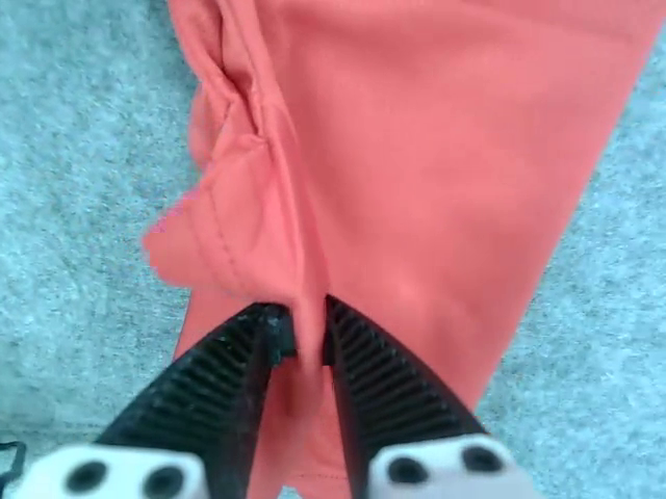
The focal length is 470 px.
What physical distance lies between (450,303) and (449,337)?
1.4 cm

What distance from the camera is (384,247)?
158mm

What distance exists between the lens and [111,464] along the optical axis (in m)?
0.07

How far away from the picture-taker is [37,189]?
0.17 m

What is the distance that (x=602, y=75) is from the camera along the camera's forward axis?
5.30 inches

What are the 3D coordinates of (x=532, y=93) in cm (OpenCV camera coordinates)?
(6.0, -4.4, 13.9)

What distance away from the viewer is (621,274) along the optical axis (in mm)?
164

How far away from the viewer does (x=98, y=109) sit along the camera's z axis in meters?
0.15

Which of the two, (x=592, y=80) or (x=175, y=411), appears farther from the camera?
(x=592, y=80)

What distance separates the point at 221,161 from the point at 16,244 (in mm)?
105

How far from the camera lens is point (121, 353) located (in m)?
0.20

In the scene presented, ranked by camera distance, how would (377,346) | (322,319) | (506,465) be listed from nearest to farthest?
1. (506,465)
2. (377,346)
3. (322,319)

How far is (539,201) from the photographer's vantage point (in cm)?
15.4

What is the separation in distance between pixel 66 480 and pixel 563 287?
159mm

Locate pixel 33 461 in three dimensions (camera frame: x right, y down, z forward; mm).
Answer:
(-150, 112, 242)

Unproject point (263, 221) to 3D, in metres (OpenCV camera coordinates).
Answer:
(-0.018, -0.006, 0.132)

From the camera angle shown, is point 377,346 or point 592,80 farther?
point 592,80

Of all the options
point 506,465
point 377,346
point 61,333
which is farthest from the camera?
point 61,333

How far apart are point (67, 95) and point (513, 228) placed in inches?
5.92

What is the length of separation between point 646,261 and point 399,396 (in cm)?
11.9

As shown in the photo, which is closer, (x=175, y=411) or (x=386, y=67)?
(x=175, y=411)

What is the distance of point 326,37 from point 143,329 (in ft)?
0.44

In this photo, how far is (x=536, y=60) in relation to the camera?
13.5 cm
